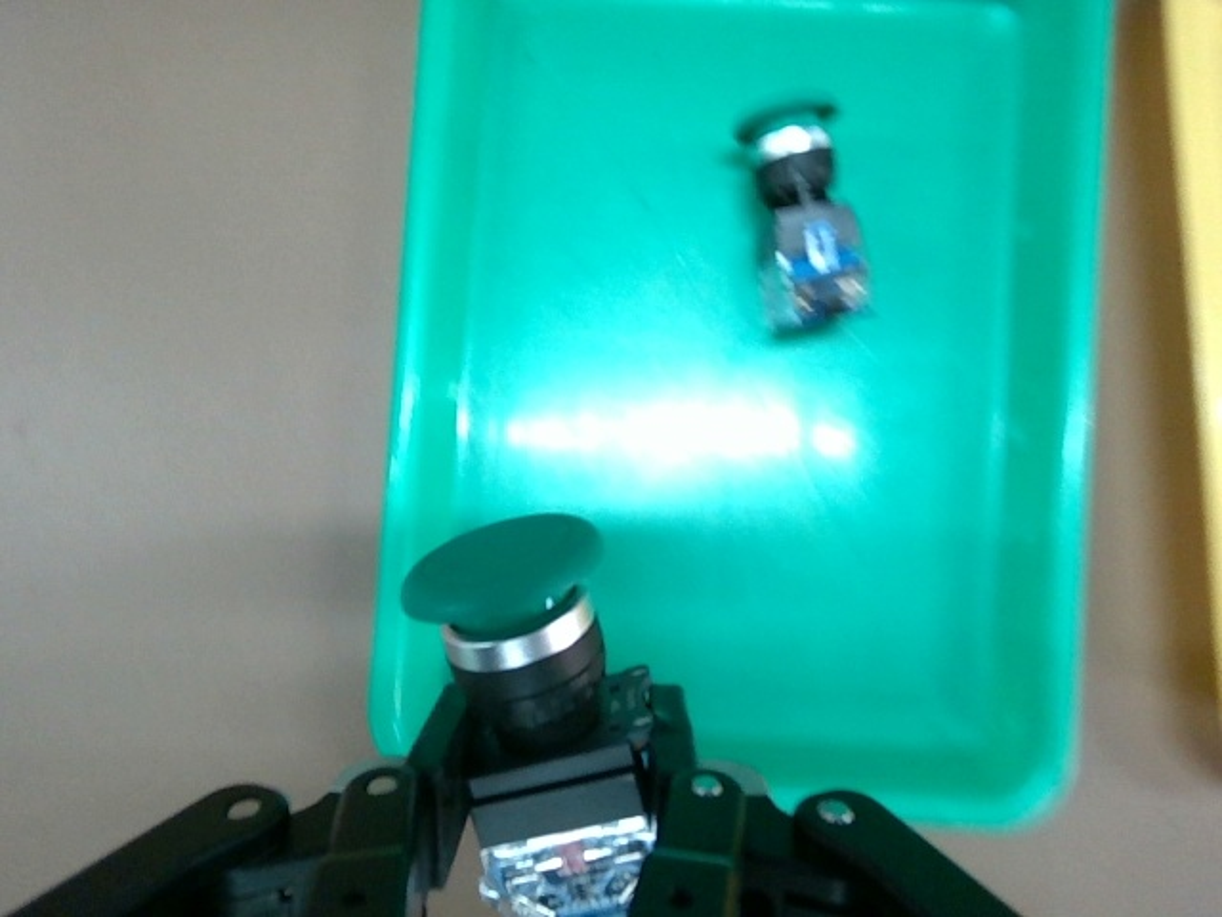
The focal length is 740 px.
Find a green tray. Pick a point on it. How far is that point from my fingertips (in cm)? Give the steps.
Where the fingertips would meet: at (567, 730), depth: about 16.4 cm
Green tray: at (837, 514), depth: about 28.6 cm
Ahead = object depth - fingertip depth = 28.6 - 16.4 = 12.2 cm
Right of the fingertips: about 9.7 cm
Down from the fingertips: about -3.9 cm
Total distance = sqrt(ahead^2 + right^2 + down^2) = sqrt(12.2^2 + 9.7^2 + (-3.9)^2) = 16.1 cm
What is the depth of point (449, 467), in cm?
28.3
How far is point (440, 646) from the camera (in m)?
0.28
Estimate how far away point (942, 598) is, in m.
0.28
